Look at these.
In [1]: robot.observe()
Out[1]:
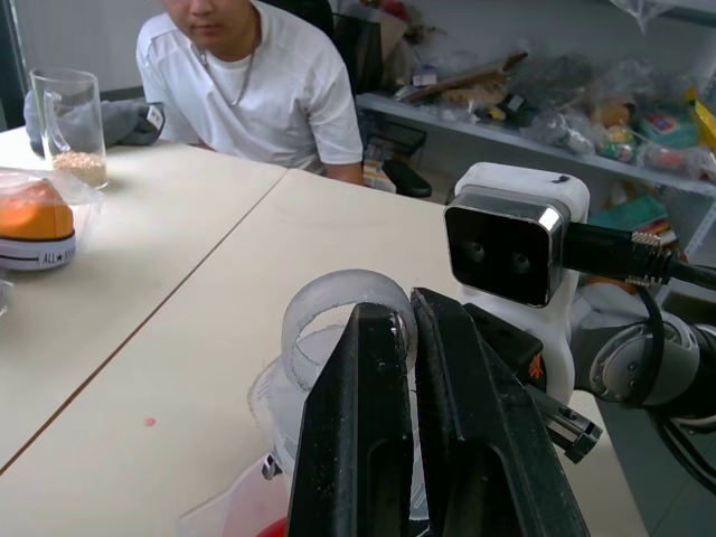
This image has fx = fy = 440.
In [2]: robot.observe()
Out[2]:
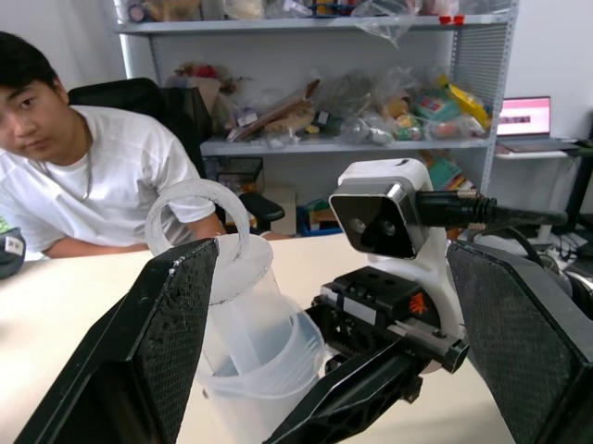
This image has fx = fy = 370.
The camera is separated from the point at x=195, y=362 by 8.3 cm.
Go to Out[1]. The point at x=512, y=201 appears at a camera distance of 14.5 cm.
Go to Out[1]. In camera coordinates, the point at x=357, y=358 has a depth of 7.1 cm.
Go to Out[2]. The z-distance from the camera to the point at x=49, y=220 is 80.2 cm.
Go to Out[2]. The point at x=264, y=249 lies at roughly 17.5 cm from the camera.
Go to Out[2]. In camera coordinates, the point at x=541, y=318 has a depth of 6.5 cm.
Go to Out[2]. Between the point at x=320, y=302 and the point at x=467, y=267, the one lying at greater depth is the point at x=320, y=302.
